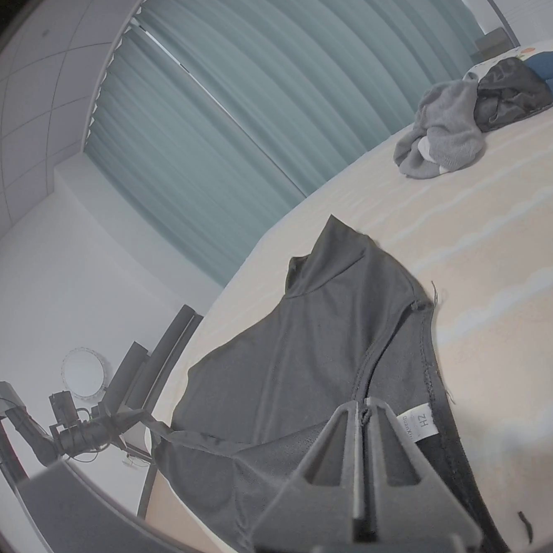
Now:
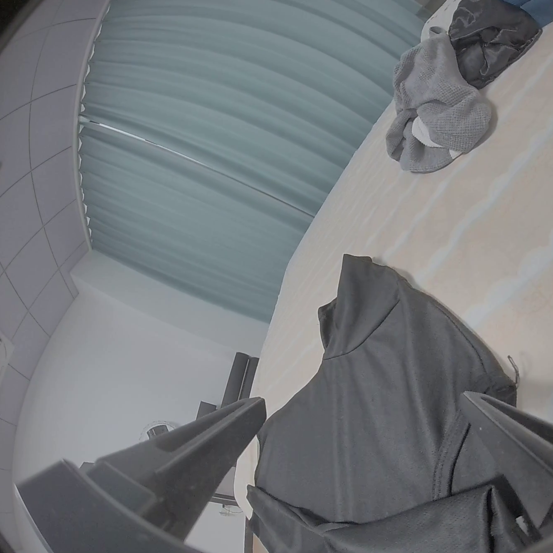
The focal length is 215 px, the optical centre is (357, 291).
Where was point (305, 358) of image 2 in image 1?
[261, 304]
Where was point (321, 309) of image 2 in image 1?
[293, 259]
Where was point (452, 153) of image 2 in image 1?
[441, 169]
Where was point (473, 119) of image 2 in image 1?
[464, 148]
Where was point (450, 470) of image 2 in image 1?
[371, 369]
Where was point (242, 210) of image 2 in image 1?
[241, 167]
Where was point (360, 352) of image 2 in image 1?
[319, 292]
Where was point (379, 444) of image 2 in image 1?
[315, 357]
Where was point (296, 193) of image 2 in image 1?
[297, 170]
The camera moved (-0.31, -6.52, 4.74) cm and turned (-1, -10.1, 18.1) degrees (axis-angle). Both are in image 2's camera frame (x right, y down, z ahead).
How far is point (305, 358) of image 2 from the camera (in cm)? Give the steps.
Same point in image 1: (261, 304)
Lens distortion: small
With the camera's turn undone = (261, 304) rotated by (1, 10.1, -18.1) degrees = (311, 321)
Parallax in y = 321 - 358 = -37 px
Pixels from centre = 321 - 291 = 30 px
Depth = (focal length × move down - pixels from centre × move ahead) / parallax = (215 × (-6.52) - 30 × 4.74) / (-37) = (-1401.8 - 142.2) / (-37) = -1544 / (-37) = 41.7 cm
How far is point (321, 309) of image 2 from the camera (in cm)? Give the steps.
Same point in image 1: (293, 259)
Lens distortion: small
With the camera's turn undone = (293, 259) rotated by (1, 10.1, -18.1) degrees = (325, 271)
Parallax in y = 271 - 309 = -38 px
Pixels from centre = 271 - 291 = -20 px
Depth = (focal length × move down - pixels from centre × move ahead) / parallax = (215 × (-6.52) - (-20) × 4.74) / (-38) = (-1401.8 - (-94.8)) / (-38) = -1307 / (-38) = 34.4 cm
